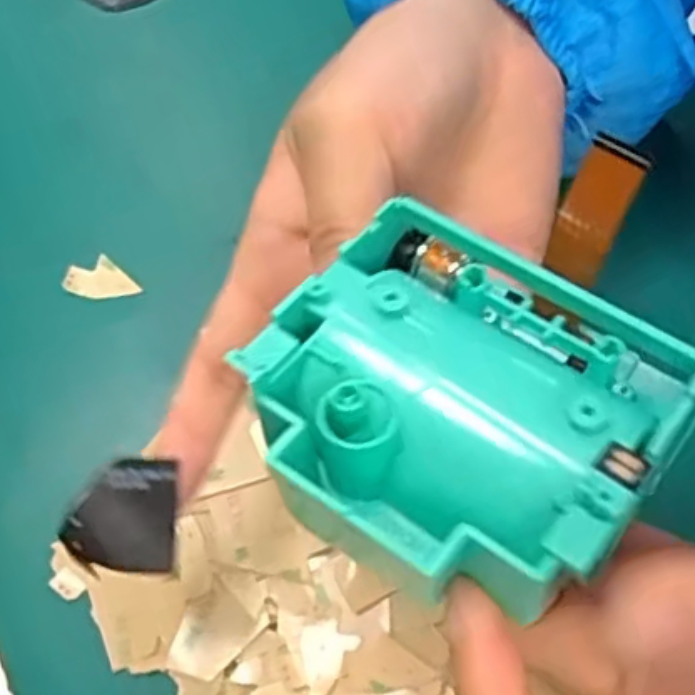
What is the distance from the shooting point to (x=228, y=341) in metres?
0.24

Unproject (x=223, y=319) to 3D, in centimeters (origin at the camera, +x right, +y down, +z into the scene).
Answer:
(-3.2, -0.7, 24.0)

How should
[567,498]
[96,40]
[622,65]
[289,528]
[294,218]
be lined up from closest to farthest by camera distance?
[567,498] → [294,218] → [622,65] → [289,528] → [96,40]

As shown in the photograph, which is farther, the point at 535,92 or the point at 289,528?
the point at 289,528

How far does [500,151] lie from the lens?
0.24 metres

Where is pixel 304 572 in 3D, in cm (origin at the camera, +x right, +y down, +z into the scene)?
(-1.2, 6.6, 27.7)

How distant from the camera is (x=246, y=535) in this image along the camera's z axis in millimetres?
284

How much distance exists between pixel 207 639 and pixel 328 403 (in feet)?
0.43

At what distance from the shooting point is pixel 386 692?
25.9 cm

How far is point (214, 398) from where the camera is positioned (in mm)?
241

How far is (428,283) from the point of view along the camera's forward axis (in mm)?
198

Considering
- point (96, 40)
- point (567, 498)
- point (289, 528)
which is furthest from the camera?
point (96, 40)

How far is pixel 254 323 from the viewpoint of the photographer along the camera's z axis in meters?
0.24

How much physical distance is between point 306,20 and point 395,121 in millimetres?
197

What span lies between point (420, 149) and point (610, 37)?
77mm

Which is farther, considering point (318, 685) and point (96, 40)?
point (96, 40)

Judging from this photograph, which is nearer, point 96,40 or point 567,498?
point 567,498

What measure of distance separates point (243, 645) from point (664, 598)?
0.15m

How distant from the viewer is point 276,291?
0.23 meters

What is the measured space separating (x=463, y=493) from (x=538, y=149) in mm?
111

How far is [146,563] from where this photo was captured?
238 millimetres

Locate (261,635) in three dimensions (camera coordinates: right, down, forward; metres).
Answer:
(-0.024, 0.082, 0.272)

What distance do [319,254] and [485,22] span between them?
80mm
